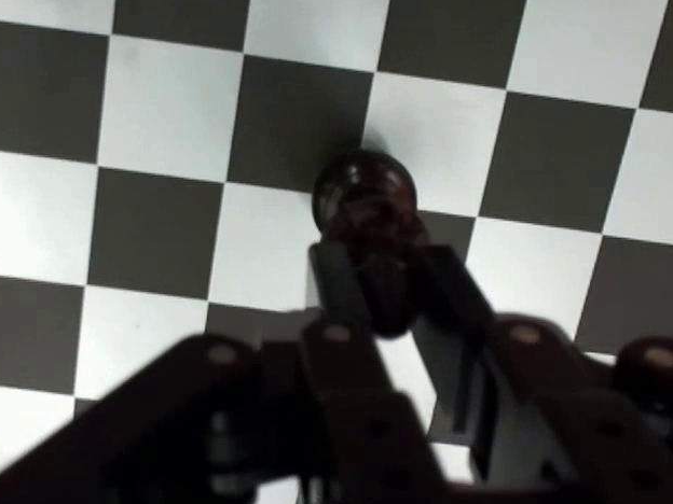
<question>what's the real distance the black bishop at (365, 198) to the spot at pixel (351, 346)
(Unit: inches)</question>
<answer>3.0 in</answer>
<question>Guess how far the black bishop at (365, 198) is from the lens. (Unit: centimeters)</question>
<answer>19.6 cm</answer>
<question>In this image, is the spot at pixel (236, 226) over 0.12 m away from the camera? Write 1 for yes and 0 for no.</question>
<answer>1</answer>
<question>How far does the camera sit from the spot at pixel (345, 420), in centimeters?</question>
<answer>9.9 cm</answer>
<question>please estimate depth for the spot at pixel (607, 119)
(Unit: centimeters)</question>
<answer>24.7 cm</answer>
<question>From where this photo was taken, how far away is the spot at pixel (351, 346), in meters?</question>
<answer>0.125 m</answer>
